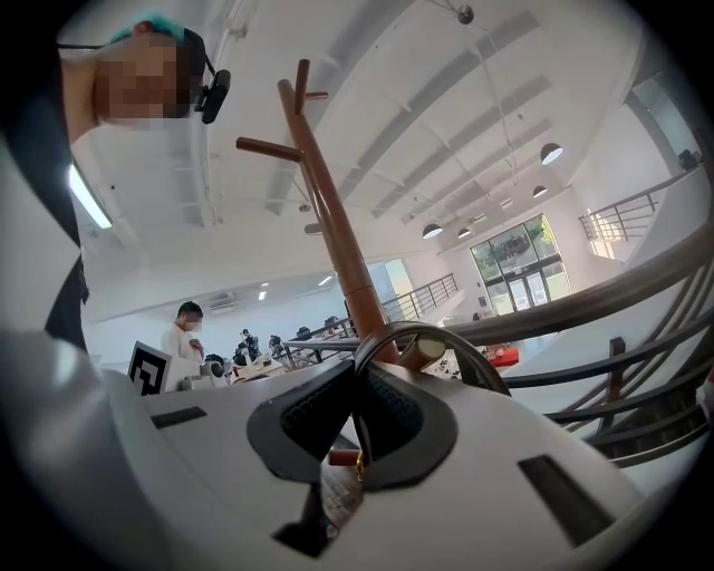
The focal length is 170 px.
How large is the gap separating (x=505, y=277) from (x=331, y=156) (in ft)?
21.134

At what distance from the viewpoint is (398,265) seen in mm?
5237

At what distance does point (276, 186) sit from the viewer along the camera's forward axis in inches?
104.42

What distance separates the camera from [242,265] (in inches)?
117.95

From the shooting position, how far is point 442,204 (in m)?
4.679

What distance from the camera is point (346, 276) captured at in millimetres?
158

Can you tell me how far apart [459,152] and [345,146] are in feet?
8.428

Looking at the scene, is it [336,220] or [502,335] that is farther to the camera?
[502,335]

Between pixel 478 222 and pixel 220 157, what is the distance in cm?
691.8

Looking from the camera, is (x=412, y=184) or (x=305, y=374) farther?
(x=412, y=184)

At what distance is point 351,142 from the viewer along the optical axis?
2429 mm

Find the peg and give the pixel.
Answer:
(423, 350)

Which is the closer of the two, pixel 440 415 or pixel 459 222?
pixel 440 415

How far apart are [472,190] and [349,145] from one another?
3922mm

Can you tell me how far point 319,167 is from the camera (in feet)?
0.575

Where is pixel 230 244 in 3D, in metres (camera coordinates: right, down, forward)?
(-2.512, -0.707, 2.845)

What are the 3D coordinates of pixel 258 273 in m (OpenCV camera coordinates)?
(-2.033, -0.138, 3.169)

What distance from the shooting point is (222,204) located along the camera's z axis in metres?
2.354
